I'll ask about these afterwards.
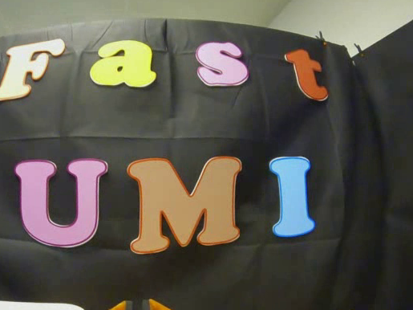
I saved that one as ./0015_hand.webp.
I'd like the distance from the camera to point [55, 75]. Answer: 75.6 cm
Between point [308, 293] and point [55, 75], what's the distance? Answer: 124.4 cm
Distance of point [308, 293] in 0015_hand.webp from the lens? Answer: 69.9 cm
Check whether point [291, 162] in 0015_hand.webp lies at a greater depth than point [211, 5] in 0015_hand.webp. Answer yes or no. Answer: No
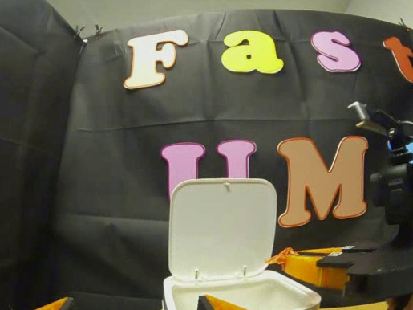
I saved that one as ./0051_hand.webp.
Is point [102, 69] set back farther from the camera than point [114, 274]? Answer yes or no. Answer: Yes
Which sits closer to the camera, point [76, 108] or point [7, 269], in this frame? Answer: Point [7, 269]
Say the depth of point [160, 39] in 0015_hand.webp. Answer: 87.6 cm
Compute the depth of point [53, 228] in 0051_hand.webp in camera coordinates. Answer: 75.5 cm
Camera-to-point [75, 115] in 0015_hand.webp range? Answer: 72.4 cm
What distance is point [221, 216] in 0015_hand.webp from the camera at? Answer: 72.6 cm
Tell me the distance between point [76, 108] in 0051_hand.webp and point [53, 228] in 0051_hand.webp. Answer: 55.8 cm
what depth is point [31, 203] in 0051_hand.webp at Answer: 61.4 cm
